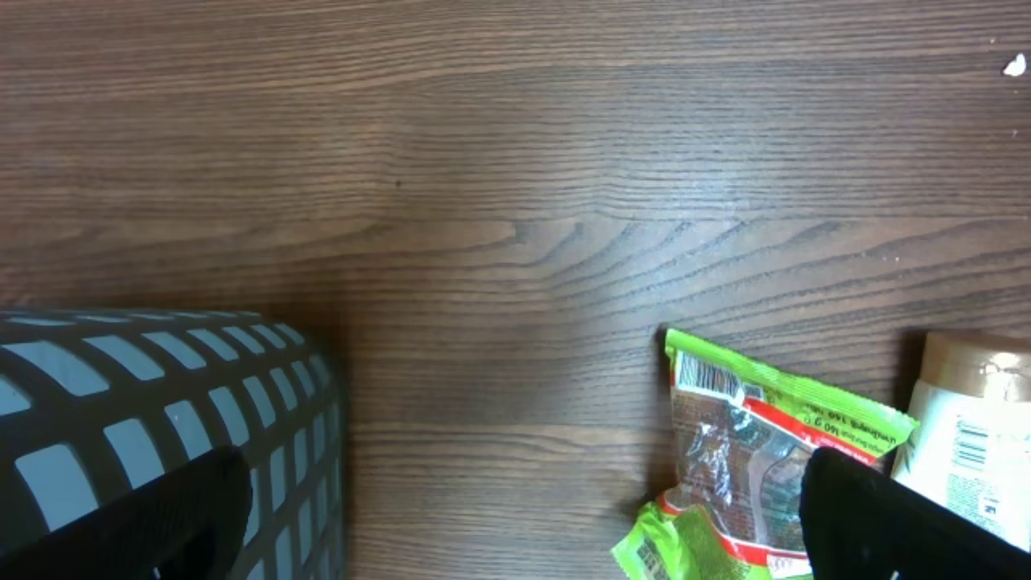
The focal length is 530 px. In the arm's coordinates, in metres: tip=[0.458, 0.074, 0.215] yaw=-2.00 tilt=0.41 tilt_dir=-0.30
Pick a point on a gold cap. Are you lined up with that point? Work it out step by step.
Gold cap: at (975, 363)
Spot straight below the gripper: (537, 330)
Error right in the image: about 0.223 m
Error up in the image: about -0.008 m
Image right, in the arm's axes = (cos(yaw), sin(yaw)) = (cos(-2.00), sin(-2.00)) = (-0.416, -0.909)
Image up, in the arm's axes = (-sin(yaw), cos(yaw)) = (0.909, -0.416)
Move = error right * image right + error up * image up = 0.223 * (-0.416, -0.909) + (-0.008) * (0.909, -0.416) = (-0.100, -0.199) m
Goal = tip + move = (0.458, 0.074) + (-0.100, -0.199) = (0.358, -0.125) m
Distance to move = sqrt((-0.100)^2 + (-0.199)^2) = 0.223 m
Lined up (within 0.02 m)? 0.223 >= 0.02, so no
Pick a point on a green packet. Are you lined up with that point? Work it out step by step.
Green packet: at (757, 416)
Spot straight below the gripper: (537, 330)
Error right in the image: about 0.117 m
Error up in the image: about -0.039 m
Image right, in the arm's axes = (cos(yaw), sin(yaw)) = (cos(-2.00), sin(-2.00)) = (-0.416, -0.909)
Image up, in the arm's axes = (-sin(yaw), cos(yaw)) = (0.909, -0.416)
Move = error right * image right + error up * image up = 0.117 * (-0.416, -0.909) + (-0.039) * (0.909, -0.416) = (-0.084, -0.090) m
Goal = tip + move = (0.458, 0.074) + (-0.084, -0.090) = (0.374, -0.016) m
Distance to move = sqrt((-0.084)^2 + (-0.090)^2) = 0.123 m
Lined up (within 0.02 m)? 0.123 >= 0.02, so no
